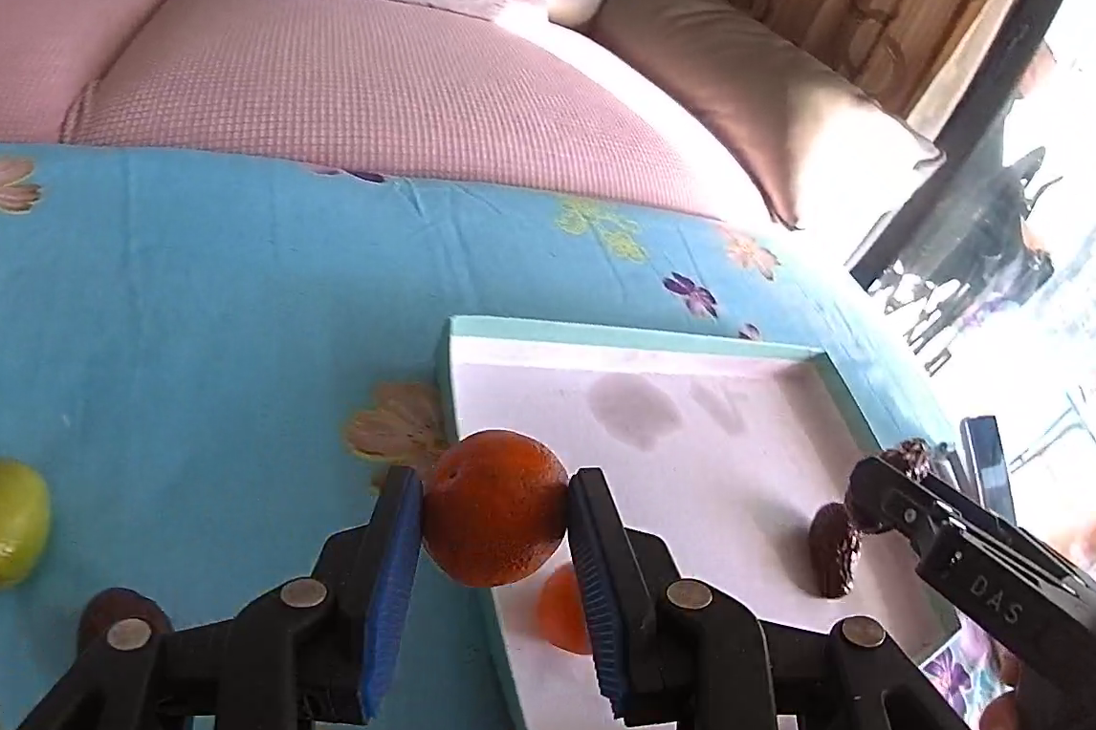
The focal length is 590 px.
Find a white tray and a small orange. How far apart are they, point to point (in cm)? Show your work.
White tray: at (719, 441), depth: about 32.5 cm
Small orange: at (496, 493), depth: about 11.6 cm
Gap across the image: about 13.9 cm
Depth gap = 32.5 - 11.6 = 20.9 cm
Distance = sqrt(gap across the image^2 + depth gap^2) = sqrt(13.9^2 + 20.9^2) = 25.1 cm
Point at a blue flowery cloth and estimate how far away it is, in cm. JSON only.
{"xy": [199, 338], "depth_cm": 25.5}
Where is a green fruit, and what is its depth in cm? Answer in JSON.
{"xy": [2, 515], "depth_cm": 14.4}
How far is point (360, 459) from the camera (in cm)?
24.7
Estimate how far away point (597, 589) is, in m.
0.088
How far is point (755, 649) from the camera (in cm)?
6.3
